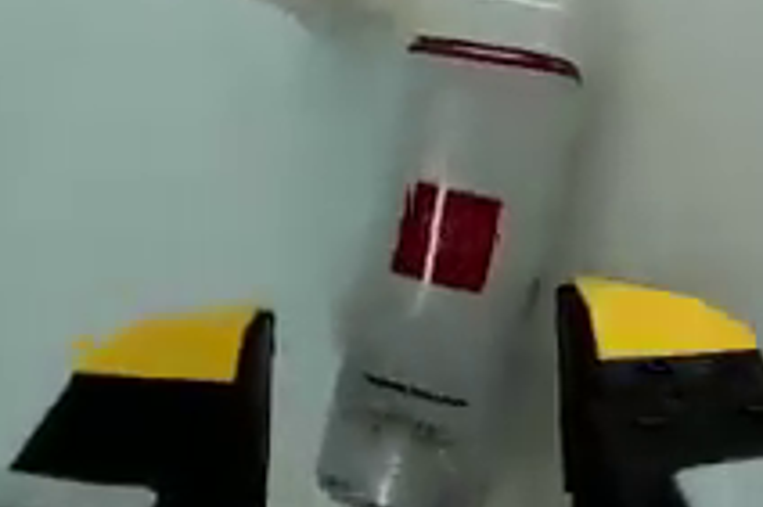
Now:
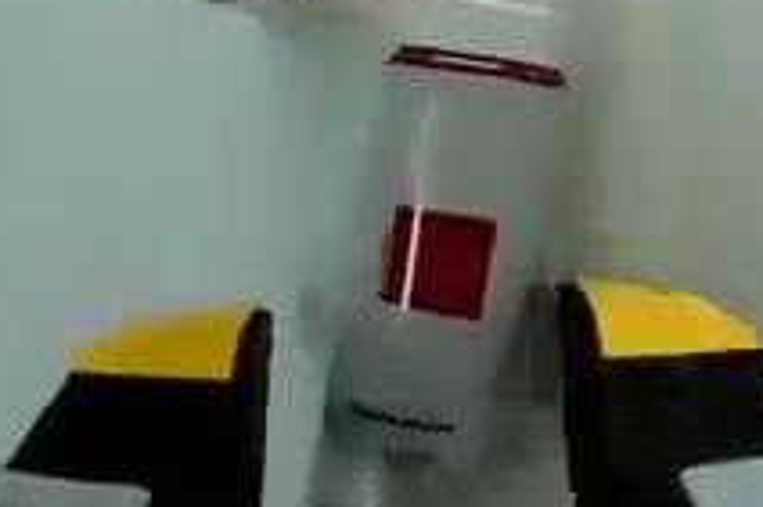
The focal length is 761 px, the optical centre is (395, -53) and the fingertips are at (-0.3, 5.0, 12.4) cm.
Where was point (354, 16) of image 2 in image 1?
[385, 17]
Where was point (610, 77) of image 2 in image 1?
[623, 74]
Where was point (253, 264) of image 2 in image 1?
[278, 248]
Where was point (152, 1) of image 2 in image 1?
out of view
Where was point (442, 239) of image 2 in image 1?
[459, 216]
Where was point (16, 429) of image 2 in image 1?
[23, 428]
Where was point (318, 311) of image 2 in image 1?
[339, 289]
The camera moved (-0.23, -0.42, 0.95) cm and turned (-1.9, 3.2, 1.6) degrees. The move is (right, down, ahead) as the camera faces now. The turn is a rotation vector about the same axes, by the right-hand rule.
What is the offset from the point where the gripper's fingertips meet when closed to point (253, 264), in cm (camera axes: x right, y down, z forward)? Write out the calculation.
In image 1: (278, 248)
Lens distortion: too large to triangulate
Estimated depth ≈ 13.6 cm
Right of the camera ≈ -2.7 cm
Down from the camera ≈ 6.1 cm
From the fingertips = (right, down, depth) − fingertips = (-2.7, 6.1, 13.6) − (-0.3, 5.0, 12.4) = (-2.4, 1.1, 1.2) cm
Between the fingers? maybe
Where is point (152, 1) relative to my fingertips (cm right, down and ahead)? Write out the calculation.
In image 1: out of view, so can't triangulate
Estimated depth ≈ 15.6 cm
Right of the camera ≈ -5.1 cm
Down from the camera ≈ 1.2 cm
From the fingertips = (right, down, depth) − fingertips = (-5.1, 1.2, 15.6) − (-0.3, 5.0, 12.4) = (-4.8, -3.8, 3.2) cm
Between the fingers? no
